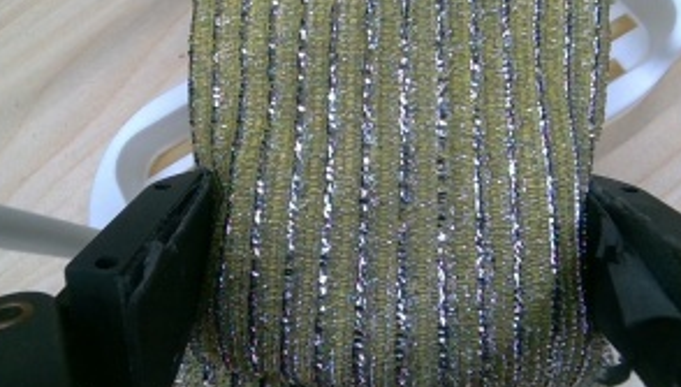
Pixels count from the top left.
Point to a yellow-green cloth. <399, 154>
